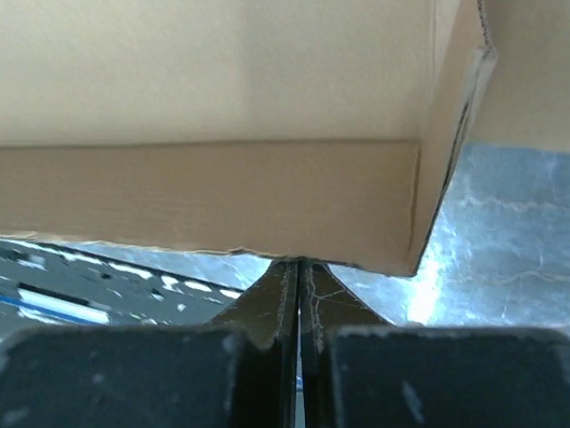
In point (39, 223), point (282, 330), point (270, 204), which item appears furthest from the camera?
point (39, 223)

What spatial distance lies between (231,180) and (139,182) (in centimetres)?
4.0

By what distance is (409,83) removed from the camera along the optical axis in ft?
0.445

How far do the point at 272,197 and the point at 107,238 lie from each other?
6.4 centimetres

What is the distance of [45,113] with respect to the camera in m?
0.191

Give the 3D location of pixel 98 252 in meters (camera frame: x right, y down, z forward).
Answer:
(-0.105, 0.022, 0.241)

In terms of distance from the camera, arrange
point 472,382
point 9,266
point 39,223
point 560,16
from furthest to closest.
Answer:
point 9,266 > point 39,223 > point 560,16 > point 472,382

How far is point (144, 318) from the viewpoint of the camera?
0.265 meters

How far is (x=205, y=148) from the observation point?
6.80 inches

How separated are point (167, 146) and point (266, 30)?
67mm

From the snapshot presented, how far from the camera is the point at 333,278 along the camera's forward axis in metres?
0.106

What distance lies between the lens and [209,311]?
0.240 m

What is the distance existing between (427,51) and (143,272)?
0.607ft

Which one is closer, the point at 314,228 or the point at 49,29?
the point at 314,228

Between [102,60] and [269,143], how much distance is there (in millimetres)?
74

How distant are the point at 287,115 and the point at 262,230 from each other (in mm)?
45

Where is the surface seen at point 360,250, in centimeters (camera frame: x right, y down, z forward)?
(2.3, 1.1, 12.9)

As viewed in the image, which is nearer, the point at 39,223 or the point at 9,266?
the point at 39,223

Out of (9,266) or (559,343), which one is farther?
(9,266)

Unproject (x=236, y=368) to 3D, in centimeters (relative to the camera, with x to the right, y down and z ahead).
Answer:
(-0.4, 1.2, 3.4)

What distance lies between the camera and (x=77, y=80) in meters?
0.176

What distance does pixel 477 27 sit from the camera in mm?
102

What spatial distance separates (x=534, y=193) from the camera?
0.471 ft
